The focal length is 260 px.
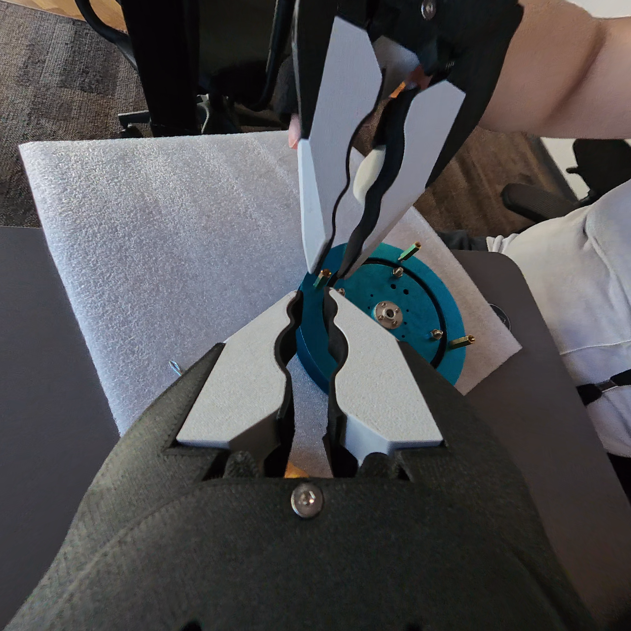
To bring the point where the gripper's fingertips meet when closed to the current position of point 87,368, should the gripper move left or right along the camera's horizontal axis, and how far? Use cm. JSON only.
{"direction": "left", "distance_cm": 12.4}

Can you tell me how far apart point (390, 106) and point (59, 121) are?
1.45m

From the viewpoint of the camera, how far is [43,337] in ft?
0.47

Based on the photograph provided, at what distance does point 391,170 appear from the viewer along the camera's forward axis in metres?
0.14

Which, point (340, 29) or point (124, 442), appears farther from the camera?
point (340, 29)

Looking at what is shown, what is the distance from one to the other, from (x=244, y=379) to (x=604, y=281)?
0.40 m

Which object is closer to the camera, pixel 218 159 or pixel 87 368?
pixel 87 368

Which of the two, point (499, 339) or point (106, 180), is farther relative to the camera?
point (499, 339)

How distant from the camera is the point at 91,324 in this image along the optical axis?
5.91 inches

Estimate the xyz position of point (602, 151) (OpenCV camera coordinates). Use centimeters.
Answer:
(133.5, -76.2, 123.0)

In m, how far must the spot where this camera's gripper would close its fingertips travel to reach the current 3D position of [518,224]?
1.96

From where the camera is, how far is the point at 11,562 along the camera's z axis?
0.365ft

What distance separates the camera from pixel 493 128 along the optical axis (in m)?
0.28

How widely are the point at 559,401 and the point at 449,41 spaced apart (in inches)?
10.50

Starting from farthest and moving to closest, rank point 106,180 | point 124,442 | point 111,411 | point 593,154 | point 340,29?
point 593,154 → point 106,180 → point 111,411 → point 340,29 → point 124,442

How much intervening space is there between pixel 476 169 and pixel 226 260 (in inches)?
80.99

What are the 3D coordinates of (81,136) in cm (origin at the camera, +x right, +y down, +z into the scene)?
(-87.2, -66.6, 98.8)

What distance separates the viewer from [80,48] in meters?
1.14

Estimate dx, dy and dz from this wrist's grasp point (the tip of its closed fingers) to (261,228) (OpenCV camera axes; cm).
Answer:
(-4.2, -5.3, 5.3)

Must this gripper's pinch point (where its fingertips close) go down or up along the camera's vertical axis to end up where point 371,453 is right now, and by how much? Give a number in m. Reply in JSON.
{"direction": "down", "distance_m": 0.049}

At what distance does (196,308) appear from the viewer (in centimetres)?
16.9

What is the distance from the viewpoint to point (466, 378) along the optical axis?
205 millimetres

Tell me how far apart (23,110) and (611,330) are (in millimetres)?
1708

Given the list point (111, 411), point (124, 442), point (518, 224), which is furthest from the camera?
point (518, 224)

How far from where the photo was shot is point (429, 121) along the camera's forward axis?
0.402ft

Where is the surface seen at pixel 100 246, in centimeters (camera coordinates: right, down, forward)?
(-13.6, -4.3, 16.7)

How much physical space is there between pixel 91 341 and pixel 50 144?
6.25 inches
